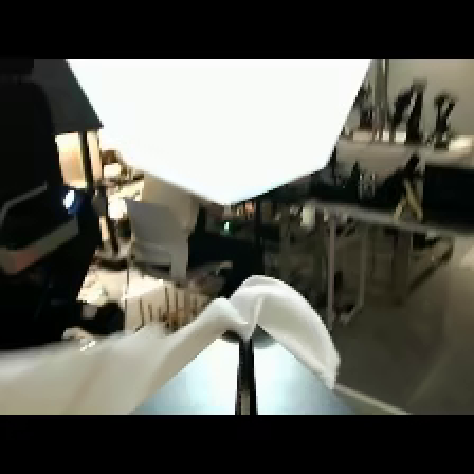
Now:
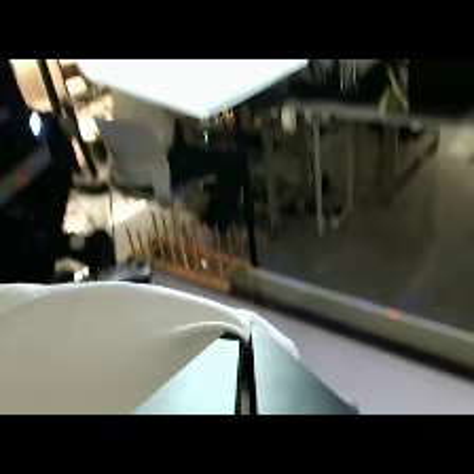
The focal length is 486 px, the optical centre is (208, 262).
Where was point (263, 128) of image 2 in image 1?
[282, 221]
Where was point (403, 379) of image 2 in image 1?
out of view
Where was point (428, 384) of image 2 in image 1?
out of view
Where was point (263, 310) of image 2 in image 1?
hidden
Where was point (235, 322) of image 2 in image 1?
moved
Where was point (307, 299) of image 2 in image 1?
hidden
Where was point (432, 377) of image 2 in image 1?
out of view
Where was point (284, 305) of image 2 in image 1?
hidden
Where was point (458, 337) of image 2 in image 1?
out of view
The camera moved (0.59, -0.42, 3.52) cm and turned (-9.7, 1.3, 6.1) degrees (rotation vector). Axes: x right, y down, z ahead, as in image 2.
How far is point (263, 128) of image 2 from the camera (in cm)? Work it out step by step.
Match in image 1: (282, 221)
Lens distortion: small
Without the rotation = (282, 221) rotated by (9.7, -1.3, -6.1) degrees = (263, 129)
Shift in y = 129 − 128 = 1 px, too small to triangulate
Depth ≈ 275.2 cm
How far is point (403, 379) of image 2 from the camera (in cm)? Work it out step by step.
Match in image 1: out of view, so can't triangulate
Depth ≈ 84.1 cm
